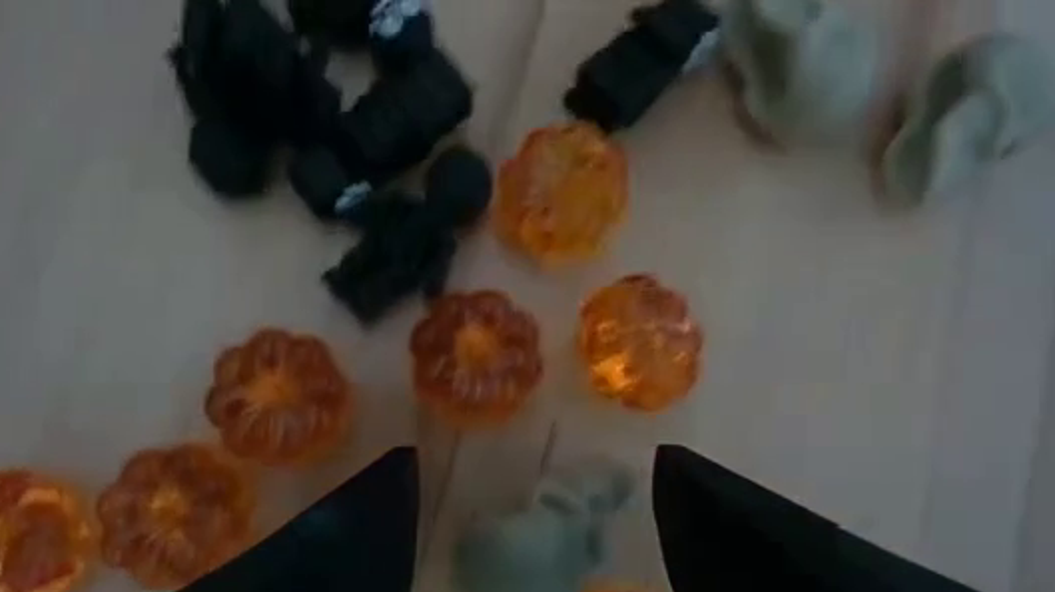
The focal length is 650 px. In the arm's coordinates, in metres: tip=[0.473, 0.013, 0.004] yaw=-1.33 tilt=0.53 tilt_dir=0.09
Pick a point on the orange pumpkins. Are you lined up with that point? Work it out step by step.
Orange pumpkins: pixel (475, 357)
Spot straight below the gripper: (519, 472)
Gap right in the picture ≈ -0.009 m
Gap up in the picture ≈ 0.020 m
Picture right, in the arm's axes = (cos(yaw), sin(yaw)) = (cos(-1.33), sin(-1.33)) = (0.238, -0.971)
Picture up, in the arm's axes = (-sin(yaw), cos(yaw)) = (0.971, 0.238)
Move = gap right · picture right + gap up · picture up = -0.009 · (0.238, -0.971) + 0.020 · (0.971, 0.238) = (0.017, 0.013) m
Goal = tip + move = (0.473, 0.013) + (0.017, 0.013) = (0.490, 0.026) m
Distance to move = √(0.017² + 0.013²) = 0.021 m
Lined up (within 0.02 m)? 0.021 ≥ 0.02, so no
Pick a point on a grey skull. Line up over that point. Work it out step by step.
Grey skull: pixel (529, 557)
Spot straight below the gripper: (519, 472)
Gap right in the picture ≈ 0.001 m
Gap up in the picture ≈ -0.015 m
Picture right, in the arm's axes = (cos(yaw), sin(yaw)) = (cos(-1.33), sin(-1.33)) = (0.238, -0.971)
Picture up, in the arm's axes = (-sin(yaw), cos(yaw)) = (0.971, 0.238)
Move = gap right · picture right + gap up · picture up = 0.001 · (0.238, -0.971) + (-0.015) · (0.971, 0.238) = (-0.014, -0.005) m
Goal = tip + move = (0.473, 0.013) + (-0.014, -0.005) = (0.459, 0.008) m
Distance to move = √((-0.014)² + (-0.005)²) = 0.015 m
Lined up to begin with (within 0.02 m)? 0.015 < 0.02, so yes
